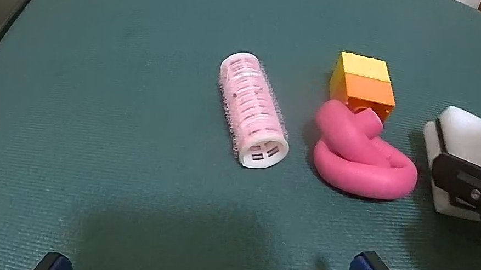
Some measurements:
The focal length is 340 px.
- If you walked around to the far side and faced the camera, would the yellow-and-orange block at (358, 81) be on your right or left relative to the pink spool at (249, 101)?
- left
- To find the pink roller at (352, 158) in a copy of this photo rotated 180 degrees, should you look on the right or left?
- left
- If the image is given a quarter turn counterclockwise, would the pink roller at (352, 158) end up below or above the pink spool at (249, 101)?
- above
- Would nudging the camera rightward bring the yellow-and-orange block at (358, 81) closer to the middle of the view?
- yes
